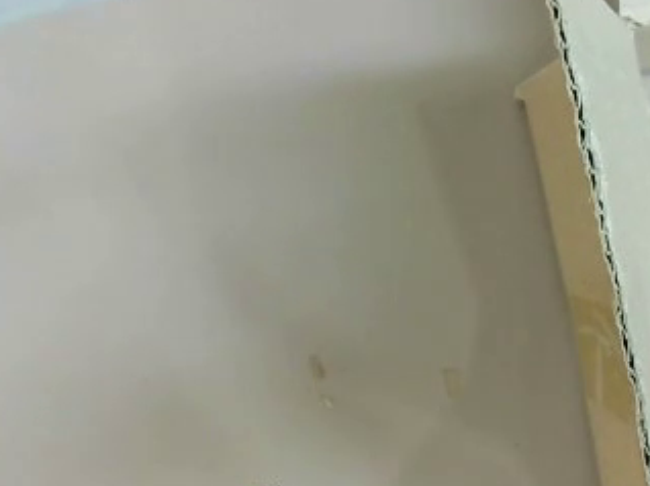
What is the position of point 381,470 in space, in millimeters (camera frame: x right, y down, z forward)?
(23, 97, 307)

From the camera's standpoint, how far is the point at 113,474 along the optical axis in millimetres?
299

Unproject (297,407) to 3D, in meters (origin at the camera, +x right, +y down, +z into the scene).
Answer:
(-0.012, 0.068, 0.305)

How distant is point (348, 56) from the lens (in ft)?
1.010

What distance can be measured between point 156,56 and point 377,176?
10.7 cm

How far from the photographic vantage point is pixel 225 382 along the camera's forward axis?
0.303m

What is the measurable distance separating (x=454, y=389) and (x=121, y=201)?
16.1cm

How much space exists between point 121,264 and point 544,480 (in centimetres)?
20.7

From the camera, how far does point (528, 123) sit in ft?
1.027

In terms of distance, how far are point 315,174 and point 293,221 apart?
2.1 centimetres

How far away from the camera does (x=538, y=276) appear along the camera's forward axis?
1.024 ft

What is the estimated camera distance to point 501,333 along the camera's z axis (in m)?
0.311

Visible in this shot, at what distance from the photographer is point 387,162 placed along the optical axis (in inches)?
12.14

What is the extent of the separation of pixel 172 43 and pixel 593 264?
197 millimetres

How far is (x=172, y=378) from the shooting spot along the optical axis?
302 millimetres

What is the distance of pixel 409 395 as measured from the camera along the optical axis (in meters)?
0.308

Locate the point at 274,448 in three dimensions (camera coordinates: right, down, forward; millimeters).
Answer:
(-22, 86, 304)
